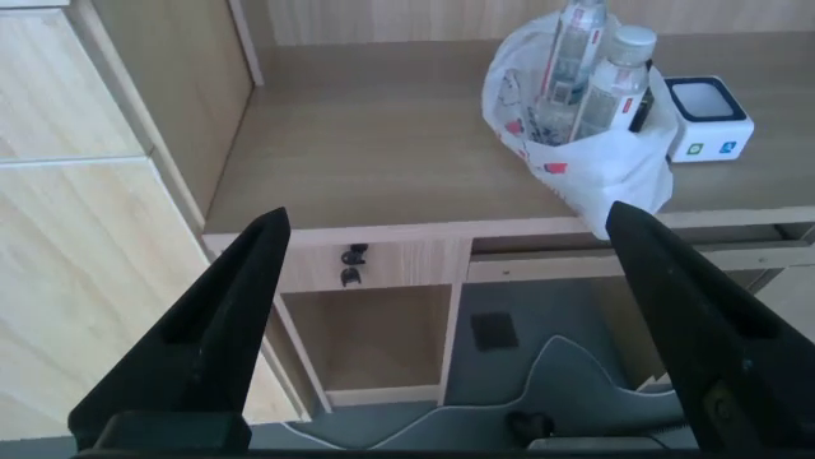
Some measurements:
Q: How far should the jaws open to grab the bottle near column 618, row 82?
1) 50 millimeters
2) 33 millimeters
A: 1
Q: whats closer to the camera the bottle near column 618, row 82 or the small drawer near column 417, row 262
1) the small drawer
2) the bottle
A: 2
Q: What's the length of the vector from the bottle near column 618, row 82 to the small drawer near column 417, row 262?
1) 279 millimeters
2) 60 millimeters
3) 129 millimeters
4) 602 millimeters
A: 1
